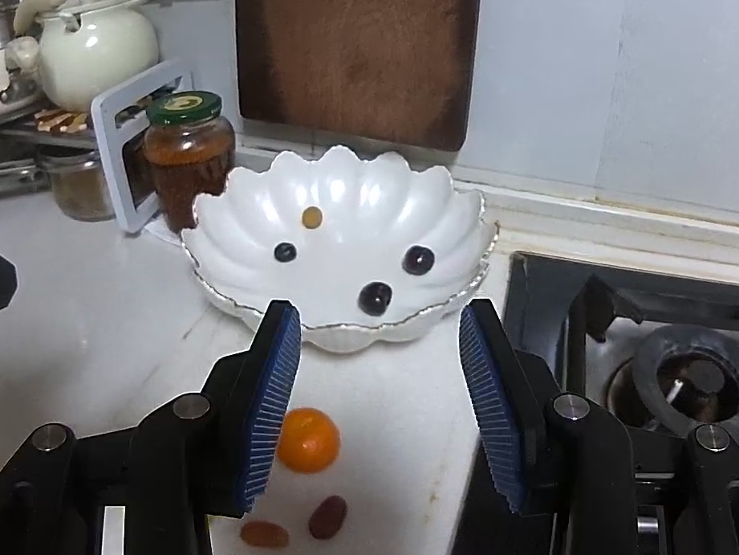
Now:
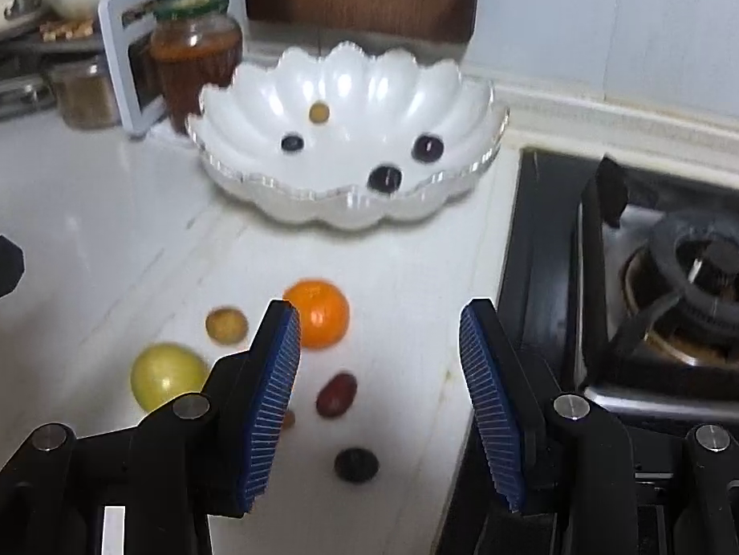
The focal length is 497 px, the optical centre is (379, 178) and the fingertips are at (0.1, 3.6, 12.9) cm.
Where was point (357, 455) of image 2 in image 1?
out of view
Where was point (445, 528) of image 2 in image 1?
out of view
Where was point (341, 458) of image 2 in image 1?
out of view
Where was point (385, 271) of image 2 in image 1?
[374, 392]
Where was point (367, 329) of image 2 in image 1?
[356, 452]
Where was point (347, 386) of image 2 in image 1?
[336, 510]
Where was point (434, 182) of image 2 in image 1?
[424, 314]
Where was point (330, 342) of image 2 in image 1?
[320, 467]
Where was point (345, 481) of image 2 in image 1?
out of view
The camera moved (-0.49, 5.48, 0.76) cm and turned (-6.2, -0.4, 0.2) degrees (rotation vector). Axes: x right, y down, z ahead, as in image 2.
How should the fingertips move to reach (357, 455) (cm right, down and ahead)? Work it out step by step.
In image 1: out of view, so can't triangulate
Depth by eye ≈ 22.8 cm
Right of the camera ≈ -1.1 cm
Down from the camera ≈ 14.3 cm
Offset = (right, down, depth) - fingertips = (-1.1, 14.3, 22.8) - (0.1, 3.6, 12.9) = (-1.2, 10.7, 9.9) cm
Between the fingers? no
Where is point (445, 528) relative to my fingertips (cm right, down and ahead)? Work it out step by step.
In image 1: out of view, so can't triangulate
Depth by eye ≈ 19.7 cm
Right of the camera ≈ 3.2 cm
Down from the camera ≈ 17.1 cm
Offset = (right, down, depth) - fingertips = (3.2, 17.1, 19.7) - (0.1, 3.6, 12.9) = (3.1, 13.5, 6.8) cm
Between the fingers? no
